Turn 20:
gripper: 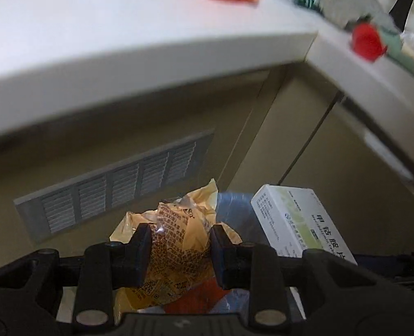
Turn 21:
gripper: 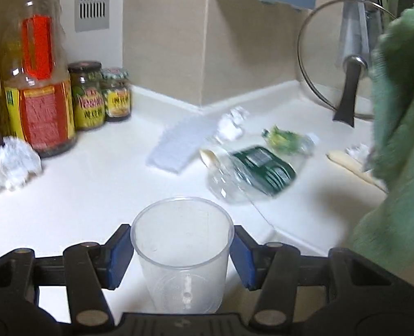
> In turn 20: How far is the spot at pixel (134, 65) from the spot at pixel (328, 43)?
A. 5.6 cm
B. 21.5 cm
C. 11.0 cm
B.
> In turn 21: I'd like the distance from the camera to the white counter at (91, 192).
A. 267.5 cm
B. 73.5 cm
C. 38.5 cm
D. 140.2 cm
C.
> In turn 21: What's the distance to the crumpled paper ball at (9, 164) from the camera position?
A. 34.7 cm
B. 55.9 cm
A.
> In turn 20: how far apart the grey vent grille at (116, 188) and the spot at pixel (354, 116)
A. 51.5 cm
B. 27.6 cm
B.
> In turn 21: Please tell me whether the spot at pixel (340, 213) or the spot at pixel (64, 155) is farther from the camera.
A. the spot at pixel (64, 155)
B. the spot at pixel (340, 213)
A.
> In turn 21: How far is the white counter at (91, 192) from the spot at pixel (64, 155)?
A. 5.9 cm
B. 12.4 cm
B.
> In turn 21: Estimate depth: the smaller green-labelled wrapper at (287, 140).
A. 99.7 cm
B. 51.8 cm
B.
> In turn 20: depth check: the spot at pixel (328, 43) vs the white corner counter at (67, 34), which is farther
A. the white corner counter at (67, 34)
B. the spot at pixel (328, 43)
B.
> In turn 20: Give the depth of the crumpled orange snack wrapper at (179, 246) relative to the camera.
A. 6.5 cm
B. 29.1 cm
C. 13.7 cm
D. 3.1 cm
C.
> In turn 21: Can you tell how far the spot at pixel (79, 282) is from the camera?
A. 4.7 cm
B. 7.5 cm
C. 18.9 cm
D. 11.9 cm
B.
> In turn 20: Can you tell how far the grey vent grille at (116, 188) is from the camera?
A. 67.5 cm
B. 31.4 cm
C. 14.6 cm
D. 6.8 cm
B.
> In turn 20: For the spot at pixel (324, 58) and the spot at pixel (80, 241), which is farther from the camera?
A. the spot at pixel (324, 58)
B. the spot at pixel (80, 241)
B.
